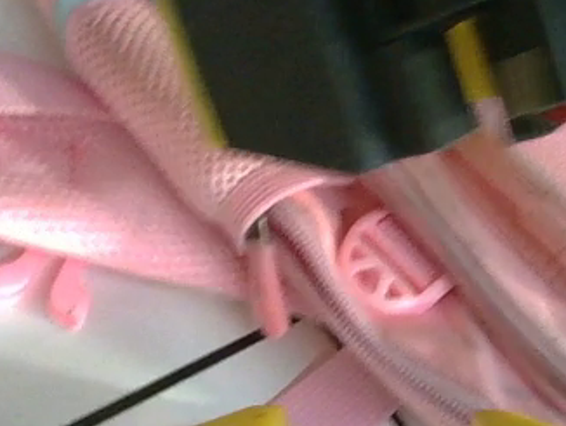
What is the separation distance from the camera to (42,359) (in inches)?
7.53

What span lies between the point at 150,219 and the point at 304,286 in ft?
0.157

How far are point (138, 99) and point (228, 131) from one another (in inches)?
2.71

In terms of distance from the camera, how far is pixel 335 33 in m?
0.115

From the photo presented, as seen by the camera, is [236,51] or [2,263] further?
[2,263]

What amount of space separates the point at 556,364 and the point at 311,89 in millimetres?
115

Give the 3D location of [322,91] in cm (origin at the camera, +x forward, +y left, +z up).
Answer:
(11.8, -0.7, 2.1)

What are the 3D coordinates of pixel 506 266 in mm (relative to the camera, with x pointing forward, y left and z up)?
(192, -64, -15)

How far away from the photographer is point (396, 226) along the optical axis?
8.14 inches

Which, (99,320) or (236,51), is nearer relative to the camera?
(236,51)

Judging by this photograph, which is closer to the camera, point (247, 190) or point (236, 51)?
point (236, 51)

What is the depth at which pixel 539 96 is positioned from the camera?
9.8 cm

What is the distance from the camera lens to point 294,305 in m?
0.205

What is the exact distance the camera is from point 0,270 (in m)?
0.200

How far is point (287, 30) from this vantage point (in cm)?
11.9

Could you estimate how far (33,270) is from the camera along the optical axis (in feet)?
0.668

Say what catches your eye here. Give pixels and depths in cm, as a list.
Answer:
- pink strap [339, 407]: 20.4 cm

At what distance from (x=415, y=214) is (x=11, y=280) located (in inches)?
4.52
